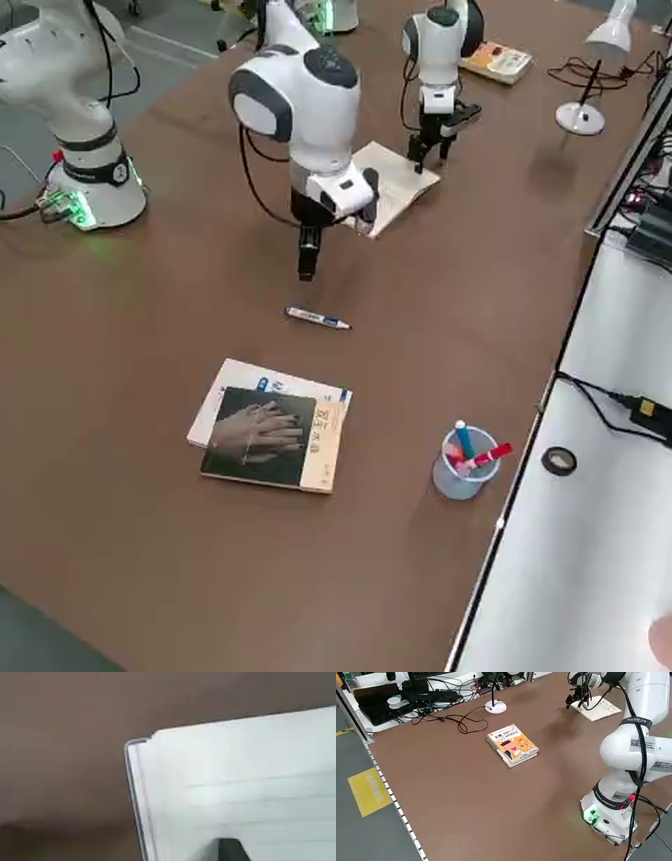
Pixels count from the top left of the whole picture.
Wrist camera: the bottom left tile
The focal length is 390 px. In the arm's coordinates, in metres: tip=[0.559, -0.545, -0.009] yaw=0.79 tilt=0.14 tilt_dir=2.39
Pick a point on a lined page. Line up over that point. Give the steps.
Lined page: pixel (305, 791)
Spot straight below the gripper: (106, 842)
Offset right in the image ≈ 0.074 m
Offset up in the image ≈ 0.024 m
Image right, in the arm's axes = (cos(yaw), sin(yaw)) = (cos(0.79), sin(0.79)) = (0.704, 0.710)
Image up, in the arm's axes = (-sin(yaw), cos(yaw)) = (-0.710, 0.704)
Move = offset right × image right + offset up × image up = 0.074 × (0.704, 0.710) + 0.024 × (-0.710, 0.704) = (0.035, 0.069) m
Target = tip + move = (0.559, -0.545) + (0.035, 0.069) = (0.594, -0.476) m
Length of the move = √(0.035² + 0.069²) = 0.077 m
Lined up before the move (within 0.02 m)? 0.077 ≥ 0.02, so no
